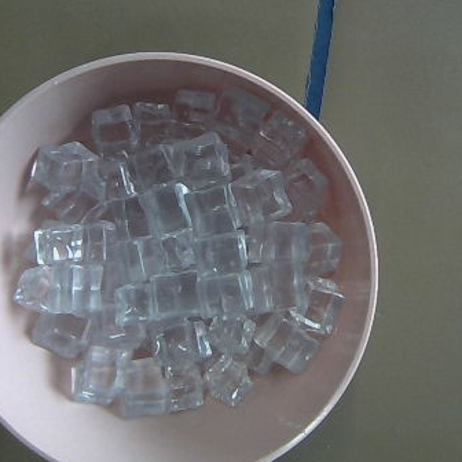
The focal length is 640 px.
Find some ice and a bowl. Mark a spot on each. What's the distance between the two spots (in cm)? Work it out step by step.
Ice: pixel (58, 333), depth: about 33.6 cm
Bowl: pixel (211, 444), depth: about 32.7 cm
Offset across the image: about 9.9 cm
Depth offset = 33.6 - 32.7 = 0.9 cm
Straight-line distance = sqrt(offset across the image^2 + depth offset^2) = sqrt(9.9^2 + 0.9^2) = 9.9 cm
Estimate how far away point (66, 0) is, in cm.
38.8
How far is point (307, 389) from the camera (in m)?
0.327
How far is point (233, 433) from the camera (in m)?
0.332
